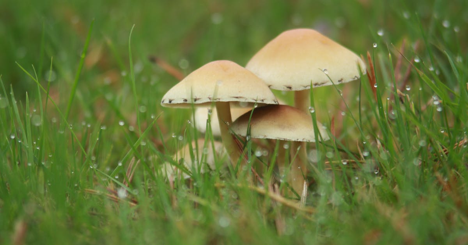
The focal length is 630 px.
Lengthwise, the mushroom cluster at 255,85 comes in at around 74 millimeters.
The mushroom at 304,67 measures 44 millimeters across.
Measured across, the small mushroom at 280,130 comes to 30 millimeters.
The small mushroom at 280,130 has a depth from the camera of 222 millimeters.
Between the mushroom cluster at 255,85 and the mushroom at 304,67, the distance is 21 millimeters.
